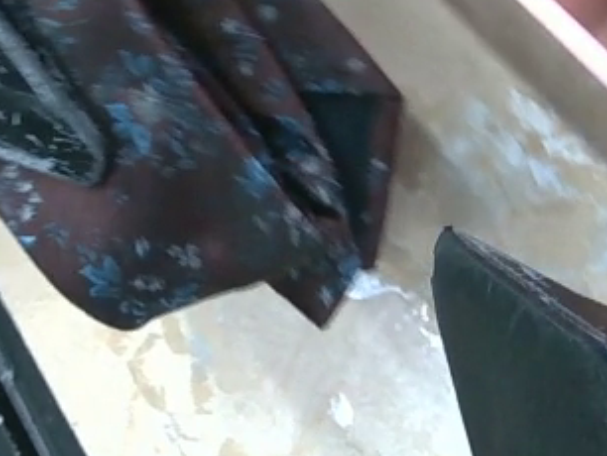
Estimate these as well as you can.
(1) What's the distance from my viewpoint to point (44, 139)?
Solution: Roughly 166 mm.
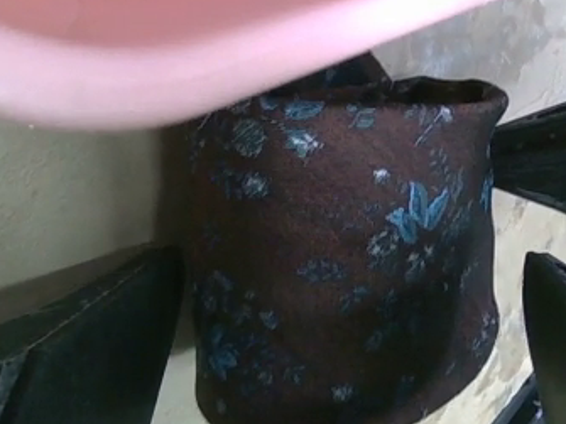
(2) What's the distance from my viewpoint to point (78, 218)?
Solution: Roughly 142 mm.
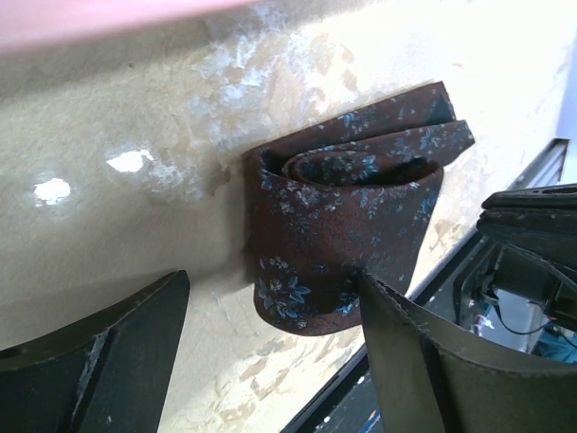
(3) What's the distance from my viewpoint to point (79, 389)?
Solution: Roughly 71 mm.
